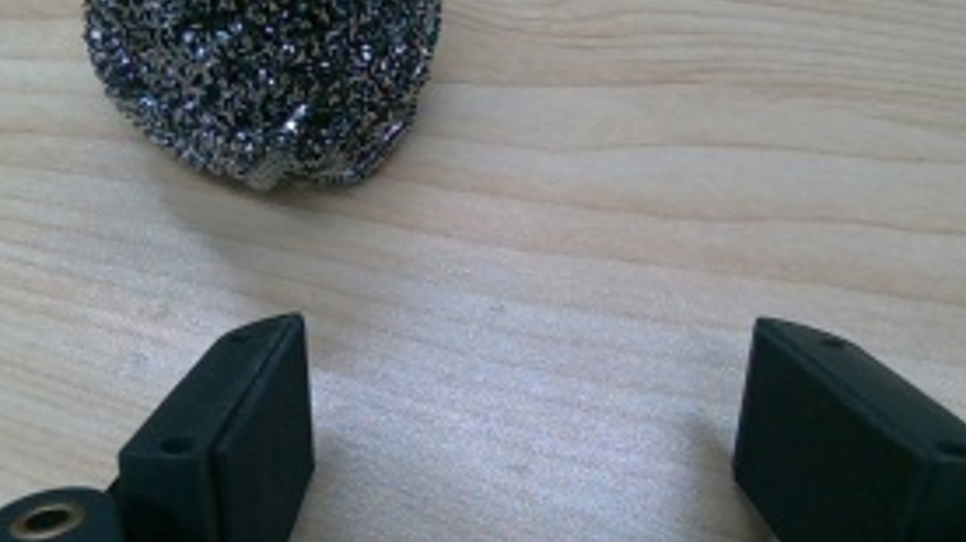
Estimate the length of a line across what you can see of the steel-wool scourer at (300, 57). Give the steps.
Physical size ≈ 5.3 cm
Edge pixels: (92, 57), (432, 57)
Size in pixels = 432 - 92 = 340 px
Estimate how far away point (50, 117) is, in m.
0.140
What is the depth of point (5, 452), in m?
0.110
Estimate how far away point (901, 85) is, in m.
0.149
